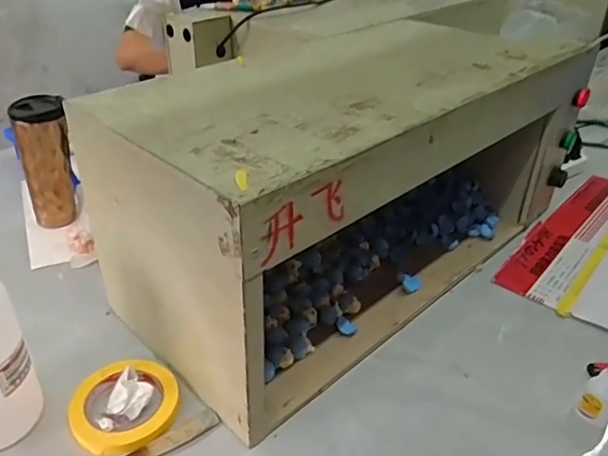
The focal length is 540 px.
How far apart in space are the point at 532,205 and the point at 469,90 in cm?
34.9

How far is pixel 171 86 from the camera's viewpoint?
57.8 cm

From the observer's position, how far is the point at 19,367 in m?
0.505

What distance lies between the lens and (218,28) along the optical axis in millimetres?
875

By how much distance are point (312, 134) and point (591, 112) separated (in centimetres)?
102.9

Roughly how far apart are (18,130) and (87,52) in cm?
152.6

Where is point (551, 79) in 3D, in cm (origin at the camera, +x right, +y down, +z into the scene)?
(30.8, -18.4, 67.5)

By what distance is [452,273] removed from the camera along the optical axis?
75.3 centimetres

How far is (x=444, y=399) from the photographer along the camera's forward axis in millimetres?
588

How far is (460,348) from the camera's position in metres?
0.638

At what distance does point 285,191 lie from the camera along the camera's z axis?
1.357 ft

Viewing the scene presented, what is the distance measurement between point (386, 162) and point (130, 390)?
0.351m

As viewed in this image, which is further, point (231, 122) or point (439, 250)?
point (439, 250)

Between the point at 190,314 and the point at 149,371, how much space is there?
4.69 inches

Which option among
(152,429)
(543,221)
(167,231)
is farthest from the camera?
(543,221)

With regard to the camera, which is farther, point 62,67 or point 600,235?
point 62,67

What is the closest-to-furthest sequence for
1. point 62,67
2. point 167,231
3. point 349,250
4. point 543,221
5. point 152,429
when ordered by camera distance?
point 167,231 → point 152,429 → point 349,250 → point 543,221 → point 62,67

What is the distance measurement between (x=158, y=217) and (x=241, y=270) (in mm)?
124

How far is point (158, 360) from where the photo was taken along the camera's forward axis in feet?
2.051

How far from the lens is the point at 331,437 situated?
0.535 meters

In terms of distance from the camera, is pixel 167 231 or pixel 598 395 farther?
pixel 598 395

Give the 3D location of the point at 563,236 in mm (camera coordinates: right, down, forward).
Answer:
(391, 13, 822)

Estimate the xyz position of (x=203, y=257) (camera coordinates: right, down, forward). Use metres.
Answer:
(-0.086, 0.025, 0.457)
